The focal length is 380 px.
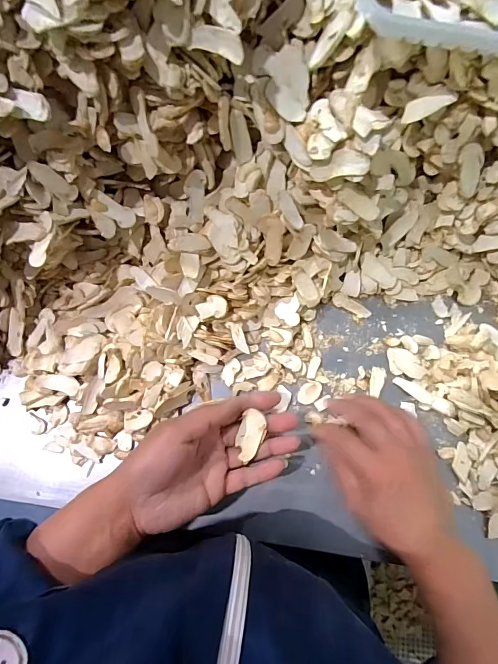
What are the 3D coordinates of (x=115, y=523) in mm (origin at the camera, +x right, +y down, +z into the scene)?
(-104, 150, 298)

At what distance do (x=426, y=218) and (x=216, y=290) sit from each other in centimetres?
23.4

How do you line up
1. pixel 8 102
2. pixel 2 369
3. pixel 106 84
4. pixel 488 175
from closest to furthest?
pixel 8 102 → pixel 106 84 → pixel 488 175 → pixel 2 369

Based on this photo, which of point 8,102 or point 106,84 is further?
point 106,84

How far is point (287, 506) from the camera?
15.17 inches

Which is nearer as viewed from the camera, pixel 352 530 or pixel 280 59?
pixel 280 59

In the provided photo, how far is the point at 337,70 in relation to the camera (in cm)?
32.6

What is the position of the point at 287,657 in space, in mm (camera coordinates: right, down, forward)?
(20, 174, 204)

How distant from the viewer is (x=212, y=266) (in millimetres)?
413

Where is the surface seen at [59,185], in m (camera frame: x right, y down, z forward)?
(-0.175, -0.135, 0.353)

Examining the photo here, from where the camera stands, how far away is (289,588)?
249 mm

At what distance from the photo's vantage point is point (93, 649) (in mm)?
188

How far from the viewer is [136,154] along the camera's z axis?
351mm

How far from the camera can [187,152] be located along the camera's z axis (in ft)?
1.226

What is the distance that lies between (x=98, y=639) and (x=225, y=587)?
7.3 cm

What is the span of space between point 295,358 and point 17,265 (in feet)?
0.998

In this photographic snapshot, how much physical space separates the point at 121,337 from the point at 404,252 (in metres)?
0.321

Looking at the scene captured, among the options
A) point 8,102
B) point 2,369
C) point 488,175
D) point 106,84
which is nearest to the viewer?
point 8,102

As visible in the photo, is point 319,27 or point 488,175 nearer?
point 319,27

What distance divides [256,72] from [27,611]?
40.6 centimetres

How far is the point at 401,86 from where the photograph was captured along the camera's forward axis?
1.079 ft

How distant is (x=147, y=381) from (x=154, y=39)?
0.961 ft

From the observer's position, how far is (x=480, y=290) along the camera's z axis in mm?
437
